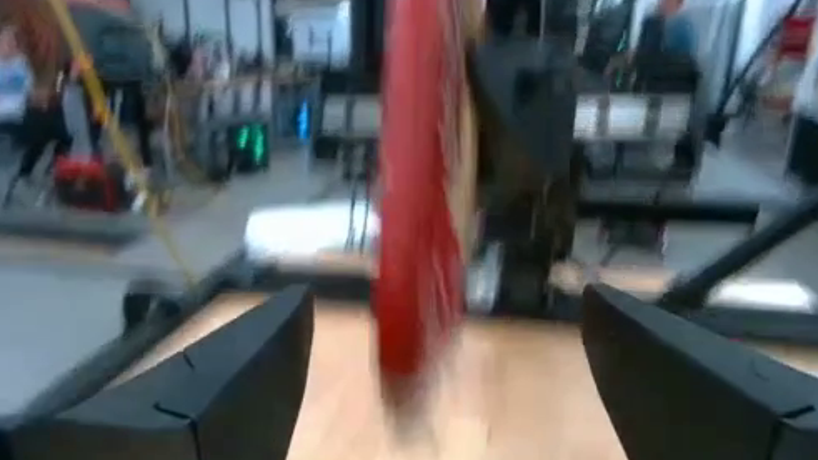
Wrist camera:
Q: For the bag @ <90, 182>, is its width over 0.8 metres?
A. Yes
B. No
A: B
